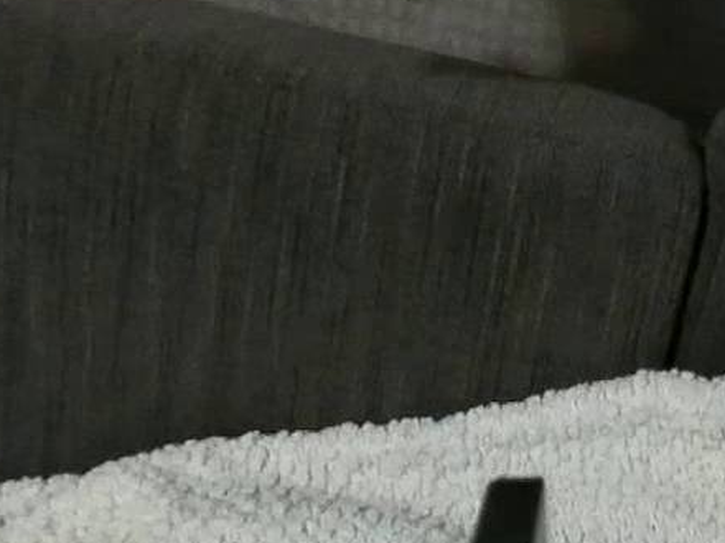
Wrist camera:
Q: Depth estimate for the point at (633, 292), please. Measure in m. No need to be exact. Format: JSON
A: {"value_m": 0.73}
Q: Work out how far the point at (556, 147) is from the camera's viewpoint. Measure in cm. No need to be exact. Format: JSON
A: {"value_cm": 73}
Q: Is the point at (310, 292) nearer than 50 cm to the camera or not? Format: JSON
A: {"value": false}
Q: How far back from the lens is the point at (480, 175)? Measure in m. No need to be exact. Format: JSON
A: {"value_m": 0.73}
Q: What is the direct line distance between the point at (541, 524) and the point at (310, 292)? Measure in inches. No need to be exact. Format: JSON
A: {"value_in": 24}
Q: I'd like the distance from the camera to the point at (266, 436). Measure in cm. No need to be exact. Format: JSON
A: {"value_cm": 79}
